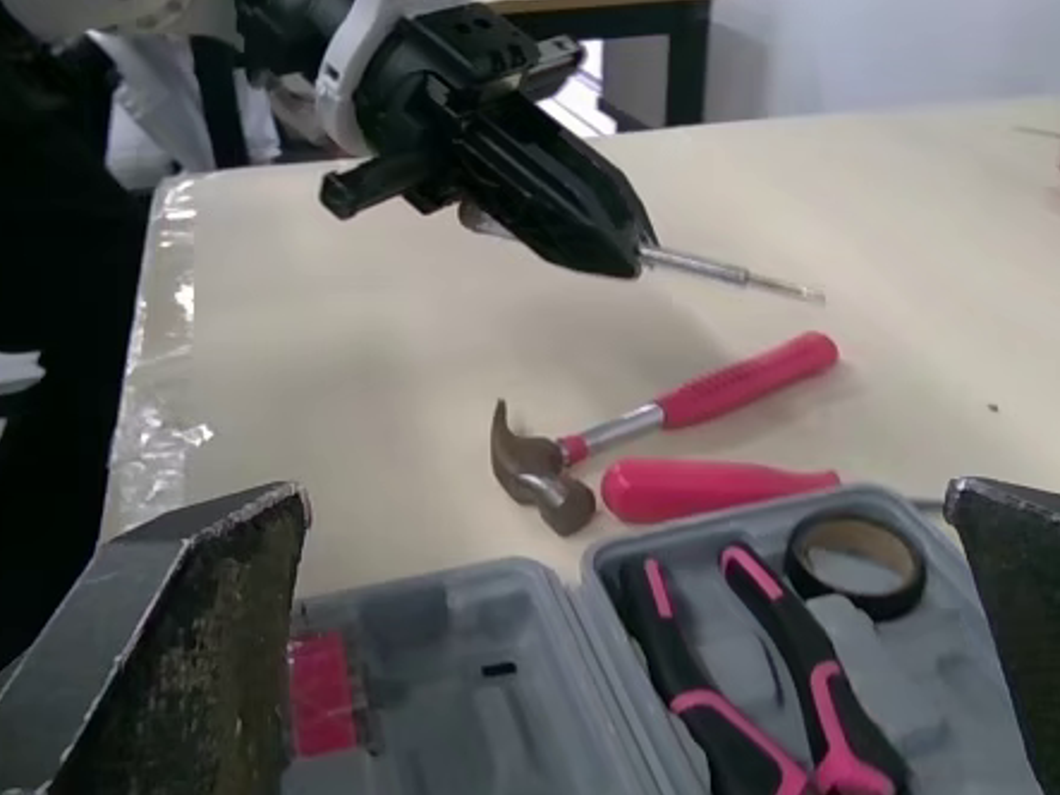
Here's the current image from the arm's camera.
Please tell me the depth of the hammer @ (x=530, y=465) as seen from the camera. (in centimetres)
36
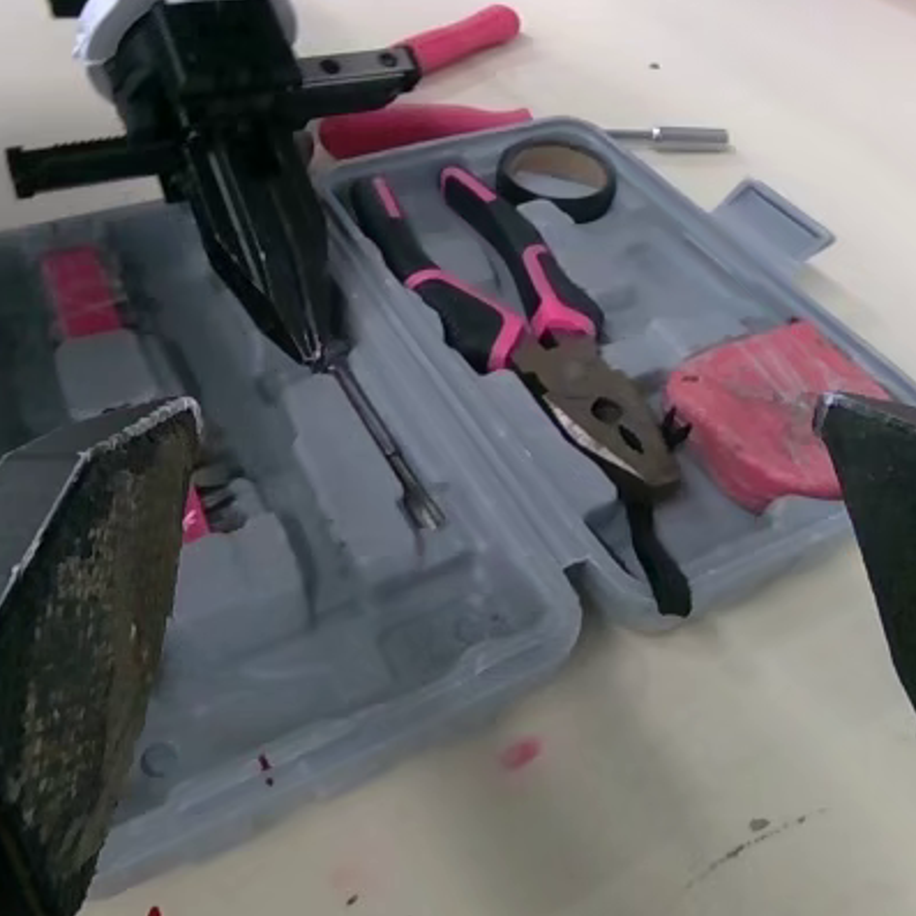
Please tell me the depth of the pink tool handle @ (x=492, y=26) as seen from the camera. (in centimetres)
44
